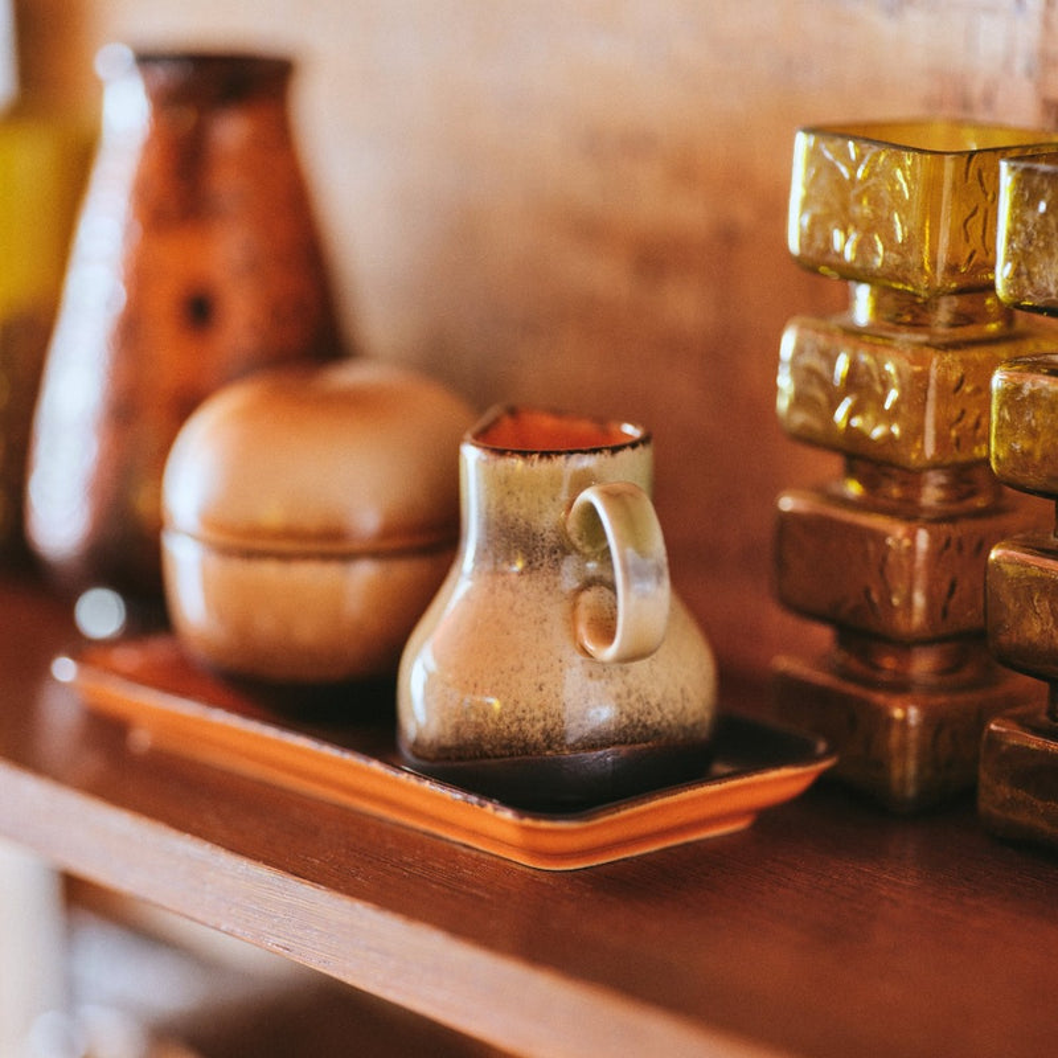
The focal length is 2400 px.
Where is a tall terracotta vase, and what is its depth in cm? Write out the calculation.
Position in the image: (169, 296)
Edges: (78, 590), (245, 54)
Size in pixels = √((245 - 78)² + (590 - 54)²) = 561 px
Real size ≈ 18.0 cm
Distance from the camera = focal length × real size / size in pixels = 2400 × 18.0 / 561 = 77.0 cm
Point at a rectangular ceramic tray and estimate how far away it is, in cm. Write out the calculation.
Position in the image: (413, 795)
Edges: (58, 668), (810, 784)
Size in pixels = √((810 - 58)² + (784 - 668)²) = 761 px
Real size ≈ 20.0 cm
Distance from the camera = focal length × real size / size in pixels = 2400 × 20.0 / 761 = 63.1 cm
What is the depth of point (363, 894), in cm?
57.0
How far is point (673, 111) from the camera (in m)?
0.73
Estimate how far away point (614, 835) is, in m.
0.58
